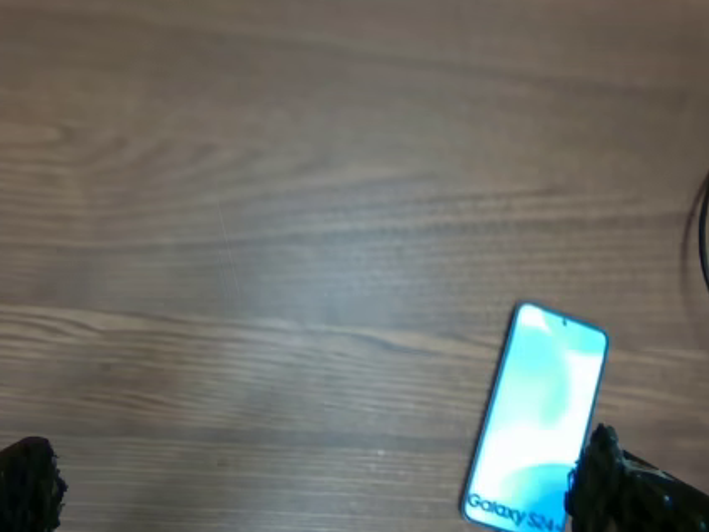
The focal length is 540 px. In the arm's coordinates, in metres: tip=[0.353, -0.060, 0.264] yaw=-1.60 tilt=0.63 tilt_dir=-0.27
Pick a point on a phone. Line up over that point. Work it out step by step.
Phone: at (537, 417)
Going straight down, the gripper lands at: (250, 389)
Gap right in the image ≈ 0.205 m
Gap up in the image ≈ -0.019 m
Image right, in the arm's axes = (cos(yaw), sin(yaw)) = (cos(-1.60), sin(-1.60)) = (-0.029, -1.000)
Image up, in the arm's axes = (-sin(yaw), cos(yaw)) = (1.000, -0.029)
Move = gap right × image right + gap up × image up = 0.205 × (-0.029, -1.000) + (-0.019) × (1.000, -0.029) = (-0.025, -0.204) m
Goal = tip + move = (0.353, -0.060) + (-0.025, -0.204) = (0.328, -0.264) m
Distance to move = √((-0.025)² + (-0.204)²) = 0.206 m
Lined up before moving (within 0.02 m)? 0.206 ≥ 0.02, so no
